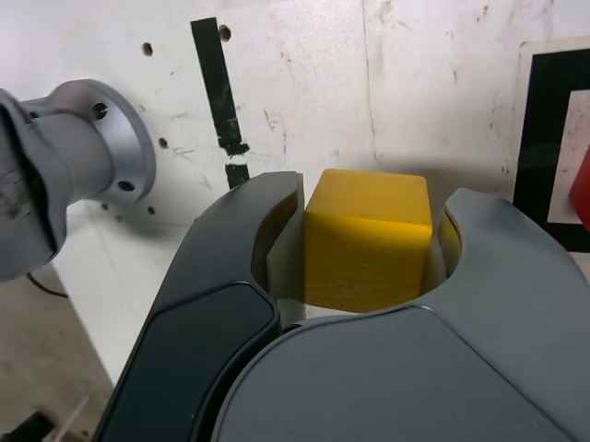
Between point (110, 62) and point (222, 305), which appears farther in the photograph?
point (110, 62)

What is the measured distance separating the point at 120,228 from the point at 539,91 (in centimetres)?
34.0

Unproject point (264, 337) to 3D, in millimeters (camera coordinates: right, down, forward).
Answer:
(-5, 22, 67)

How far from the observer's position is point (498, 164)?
193 mm

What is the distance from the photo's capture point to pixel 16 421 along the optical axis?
280.9cm

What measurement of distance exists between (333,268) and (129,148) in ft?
0.729

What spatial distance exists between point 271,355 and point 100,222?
1.134 feet

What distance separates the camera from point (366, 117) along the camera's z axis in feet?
0.683

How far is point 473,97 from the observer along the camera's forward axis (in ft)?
0.600

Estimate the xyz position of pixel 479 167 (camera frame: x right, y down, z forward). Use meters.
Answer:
(0.103, -0.030, 0.197)

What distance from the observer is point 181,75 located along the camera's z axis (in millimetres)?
243

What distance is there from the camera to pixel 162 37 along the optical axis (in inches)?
9.25

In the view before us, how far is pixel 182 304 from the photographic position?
0.242 feet

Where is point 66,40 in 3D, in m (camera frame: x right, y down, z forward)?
(-0.169, -0.136, 0.267)

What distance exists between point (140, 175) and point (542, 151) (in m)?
0.269

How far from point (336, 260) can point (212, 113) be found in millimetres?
173

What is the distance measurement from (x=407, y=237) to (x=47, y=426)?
3.171 m

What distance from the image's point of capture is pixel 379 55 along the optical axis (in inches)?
7.52

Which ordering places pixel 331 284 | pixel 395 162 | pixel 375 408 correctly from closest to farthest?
pixel 375 408, pixel 331 284, pixel 395 162

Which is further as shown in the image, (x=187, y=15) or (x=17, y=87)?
(x=17, y=87)

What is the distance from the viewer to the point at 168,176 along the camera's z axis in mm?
289

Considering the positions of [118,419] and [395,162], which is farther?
[395,162]

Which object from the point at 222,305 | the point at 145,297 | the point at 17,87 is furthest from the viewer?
the point at 145,297
